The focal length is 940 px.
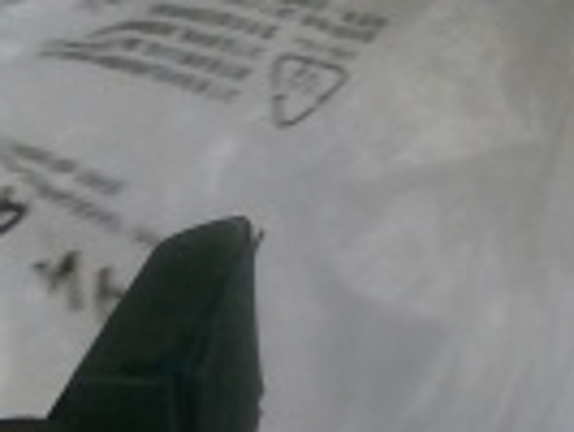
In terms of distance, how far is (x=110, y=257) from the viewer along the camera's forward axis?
228 mm

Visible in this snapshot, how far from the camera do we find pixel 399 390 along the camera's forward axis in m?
0.211

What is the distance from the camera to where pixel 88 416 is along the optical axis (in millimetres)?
74

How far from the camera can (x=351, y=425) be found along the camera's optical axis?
0.206 m

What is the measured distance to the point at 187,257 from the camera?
94 mm

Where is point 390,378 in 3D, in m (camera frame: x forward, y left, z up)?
(0.212, -0.024, -0.037)

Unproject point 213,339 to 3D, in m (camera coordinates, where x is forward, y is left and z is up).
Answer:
(0.083, 0.006, -0.011)

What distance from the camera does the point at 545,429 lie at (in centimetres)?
21.5

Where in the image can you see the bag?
(481, 140)

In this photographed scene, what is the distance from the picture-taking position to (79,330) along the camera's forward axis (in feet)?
0.723

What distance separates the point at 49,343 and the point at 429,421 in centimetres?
8.8

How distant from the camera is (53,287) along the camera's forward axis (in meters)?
0.228
